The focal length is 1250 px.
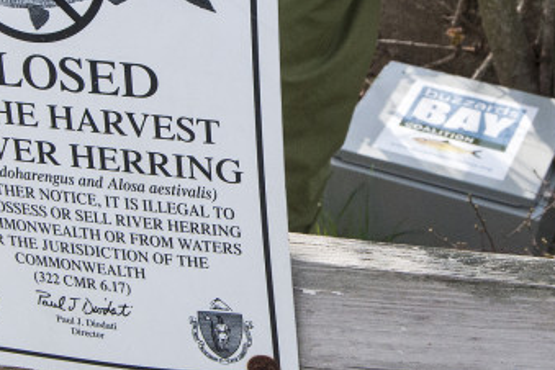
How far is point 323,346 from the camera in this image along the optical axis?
4.23 feet

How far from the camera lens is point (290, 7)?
2.65 metres

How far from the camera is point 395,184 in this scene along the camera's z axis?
3.58m

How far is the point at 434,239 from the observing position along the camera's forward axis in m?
3.63

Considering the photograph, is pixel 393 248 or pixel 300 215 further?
pixel 300 215

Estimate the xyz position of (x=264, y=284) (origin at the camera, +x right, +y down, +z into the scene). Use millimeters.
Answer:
(-12, 97, 1252)

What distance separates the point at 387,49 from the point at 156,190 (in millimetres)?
3528

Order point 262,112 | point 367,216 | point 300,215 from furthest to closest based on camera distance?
point 367,216, point 300,215, point 262,112

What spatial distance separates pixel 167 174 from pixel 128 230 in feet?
0.26

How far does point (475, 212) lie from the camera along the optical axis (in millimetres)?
3446

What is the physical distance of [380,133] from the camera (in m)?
3.67

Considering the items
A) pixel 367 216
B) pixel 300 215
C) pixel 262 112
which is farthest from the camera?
pixel 367 216

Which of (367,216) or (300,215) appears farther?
(367,216)

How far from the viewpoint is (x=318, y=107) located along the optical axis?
9.43 feet

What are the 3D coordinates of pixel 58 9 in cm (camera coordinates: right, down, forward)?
(-20, -16, 116)

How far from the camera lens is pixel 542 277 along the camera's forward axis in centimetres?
120

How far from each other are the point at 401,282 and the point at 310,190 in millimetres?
1774

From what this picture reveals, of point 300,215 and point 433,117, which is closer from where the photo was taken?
point 300,215

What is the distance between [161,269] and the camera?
1275 millimetres

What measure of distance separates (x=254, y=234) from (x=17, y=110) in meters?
0.26

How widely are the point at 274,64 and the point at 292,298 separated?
25 cm

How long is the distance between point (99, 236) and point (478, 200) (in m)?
2.36

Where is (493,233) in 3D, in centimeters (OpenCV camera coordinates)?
(61, 14, 352)
